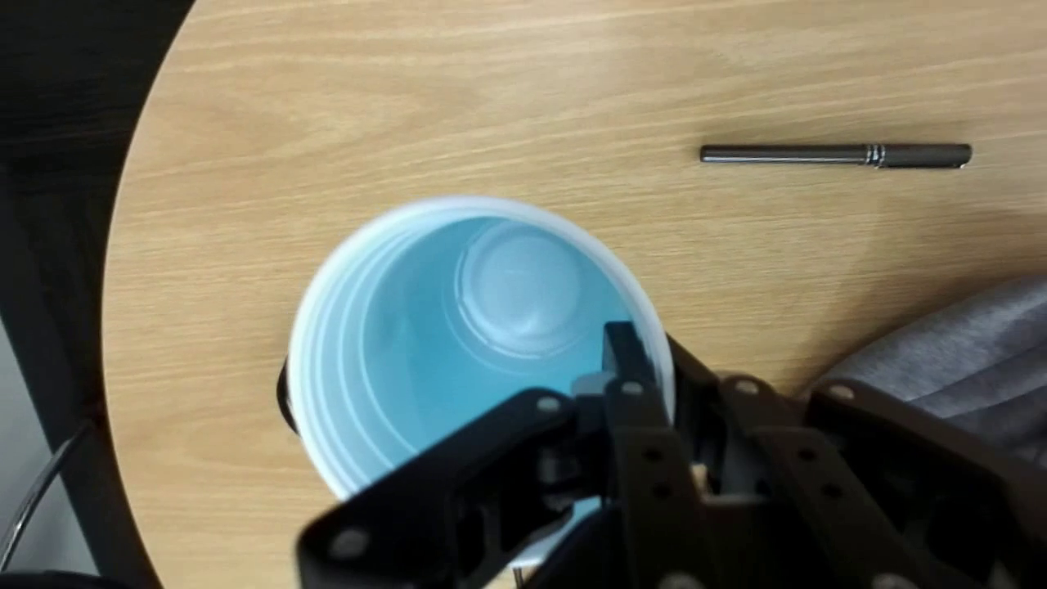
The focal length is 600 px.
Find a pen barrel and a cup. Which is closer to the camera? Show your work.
Pen barrel: at (781, 153), depth: about 32.2 cm
Cup: at (475, 351), depth: about 22.0 cm
Compare the depths: 22.0 < 32.2
Closer to the camera: cup
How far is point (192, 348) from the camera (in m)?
0.410
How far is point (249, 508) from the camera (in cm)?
45.4
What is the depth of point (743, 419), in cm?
11.2
